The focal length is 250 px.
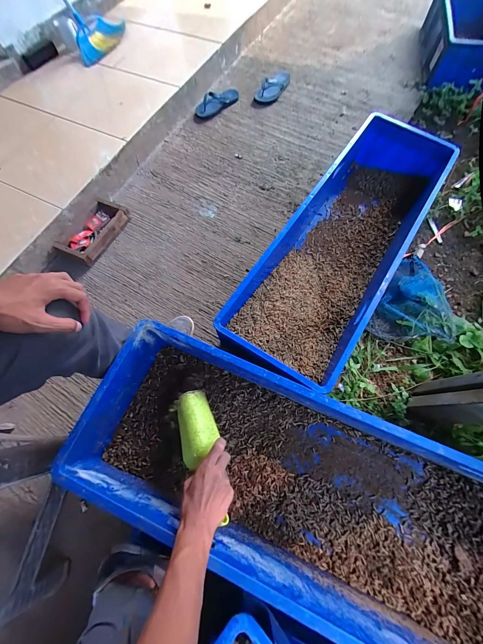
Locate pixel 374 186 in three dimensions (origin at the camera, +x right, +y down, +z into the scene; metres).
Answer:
(0.557, -0.564, 1.054)

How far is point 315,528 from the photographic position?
0.556m

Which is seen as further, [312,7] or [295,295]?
[312,7]

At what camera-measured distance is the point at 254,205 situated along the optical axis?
1.058m

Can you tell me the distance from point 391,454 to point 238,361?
1.457 ft

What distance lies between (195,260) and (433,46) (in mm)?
1711

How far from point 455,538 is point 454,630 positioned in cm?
14.9

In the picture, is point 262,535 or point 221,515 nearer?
point 221,515

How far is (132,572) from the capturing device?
1.511ft

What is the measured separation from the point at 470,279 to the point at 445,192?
0.447 meters

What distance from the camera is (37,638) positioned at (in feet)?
2.212

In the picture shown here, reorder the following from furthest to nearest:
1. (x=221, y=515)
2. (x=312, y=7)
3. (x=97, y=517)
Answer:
(x=312, y=7) > (x=97, y=517) > (x=221, y=515)

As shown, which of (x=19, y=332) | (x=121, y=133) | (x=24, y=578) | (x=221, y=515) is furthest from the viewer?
(x=121, y=133)

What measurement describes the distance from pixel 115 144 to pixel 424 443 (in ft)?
4.834

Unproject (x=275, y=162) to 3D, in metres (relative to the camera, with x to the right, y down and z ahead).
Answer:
(0.158, -0.739, 1.172)

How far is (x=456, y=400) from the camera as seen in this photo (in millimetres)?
565

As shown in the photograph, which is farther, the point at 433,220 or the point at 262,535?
the point at 433,220

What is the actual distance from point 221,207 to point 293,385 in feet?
2.820

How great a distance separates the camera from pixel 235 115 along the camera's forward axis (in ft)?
4.277

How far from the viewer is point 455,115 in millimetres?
1284

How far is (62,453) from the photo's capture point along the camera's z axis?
0.458 m

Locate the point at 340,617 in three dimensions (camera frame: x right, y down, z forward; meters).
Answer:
(0.153, 0.459, 0.392)

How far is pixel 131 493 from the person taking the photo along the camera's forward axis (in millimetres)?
485
